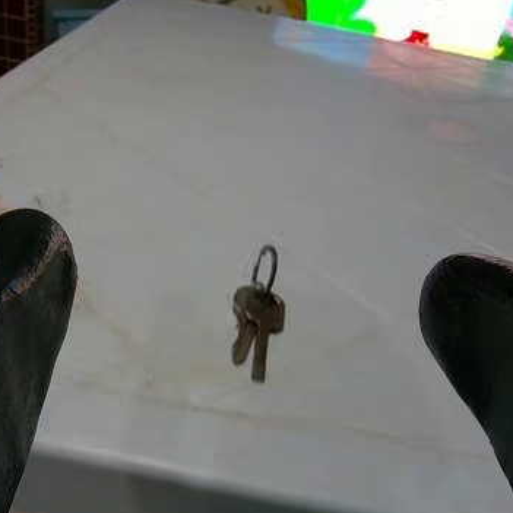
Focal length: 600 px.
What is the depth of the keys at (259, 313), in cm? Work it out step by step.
Physical size ≈ 2.5 cm
Edge pixels: (232, 312), (283, 314)
Apparent size = √((283 - 232)² + (314 - 312)²) = 51 px
Distance = focal length × physical size / apparent size = 600 × 2.5 / 51 = 29.4 cm
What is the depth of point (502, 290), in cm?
8.6
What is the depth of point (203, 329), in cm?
26.8
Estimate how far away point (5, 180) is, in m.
0.355
